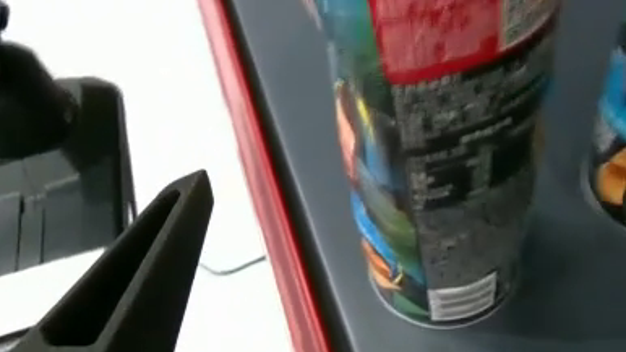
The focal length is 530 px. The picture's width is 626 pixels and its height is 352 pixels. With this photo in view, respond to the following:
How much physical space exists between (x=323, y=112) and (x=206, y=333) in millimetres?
1076

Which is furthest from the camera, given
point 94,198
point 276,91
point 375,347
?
point 94,198

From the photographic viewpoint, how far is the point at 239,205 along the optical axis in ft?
4.536

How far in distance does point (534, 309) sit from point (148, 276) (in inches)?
6.38

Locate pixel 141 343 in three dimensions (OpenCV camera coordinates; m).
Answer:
(-0.029, 0.029, 0.093)

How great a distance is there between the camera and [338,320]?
0.824 ft

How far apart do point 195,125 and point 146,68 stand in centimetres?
34.1

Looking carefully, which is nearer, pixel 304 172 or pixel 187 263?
pixel 187 263

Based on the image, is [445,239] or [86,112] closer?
[445,239]

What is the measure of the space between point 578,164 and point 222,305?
3.758 feet

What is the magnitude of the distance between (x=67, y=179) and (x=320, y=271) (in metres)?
0.302

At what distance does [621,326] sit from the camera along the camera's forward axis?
190mm

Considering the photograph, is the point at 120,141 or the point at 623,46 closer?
the point at 623,46

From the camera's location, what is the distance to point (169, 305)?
10.4 cm

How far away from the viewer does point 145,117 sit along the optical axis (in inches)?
65.84

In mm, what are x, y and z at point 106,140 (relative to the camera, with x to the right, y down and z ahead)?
(-182, -31, 499)

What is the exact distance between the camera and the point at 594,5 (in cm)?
29.3

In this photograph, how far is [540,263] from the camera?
0.212 metres

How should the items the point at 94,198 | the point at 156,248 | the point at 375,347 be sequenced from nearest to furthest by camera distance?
1. the point at 156,248
2. the point at 375,347
3. the point at 94,198

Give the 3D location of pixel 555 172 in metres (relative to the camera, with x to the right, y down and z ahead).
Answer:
(0.113, -0.002, 0.237)

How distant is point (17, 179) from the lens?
1.600 feet

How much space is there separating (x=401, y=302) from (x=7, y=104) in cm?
38.3

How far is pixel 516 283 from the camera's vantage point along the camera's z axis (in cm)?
20.6
